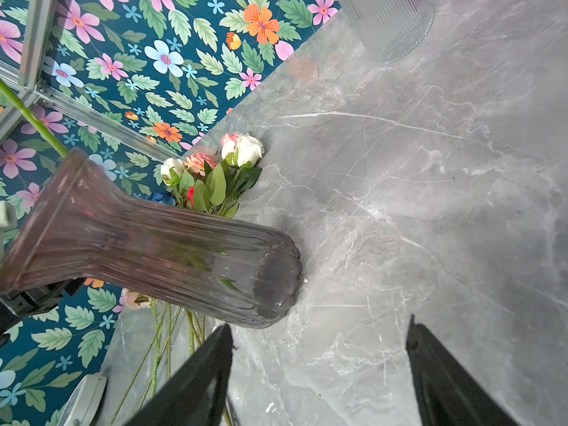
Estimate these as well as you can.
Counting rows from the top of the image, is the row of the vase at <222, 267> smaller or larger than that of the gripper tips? The row number is smaller for the vase at <222, 267>.
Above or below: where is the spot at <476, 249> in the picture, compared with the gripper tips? In the picture, the spot at <476, 249> is above the gripper tips.
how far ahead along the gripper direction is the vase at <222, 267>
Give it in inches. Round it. 5 inches along the approach axis.
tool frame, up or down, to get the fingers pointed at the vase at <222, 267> The gripper should go down.
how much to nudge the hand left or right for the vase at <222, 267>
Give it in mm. Best guess: 84 millimeters left.
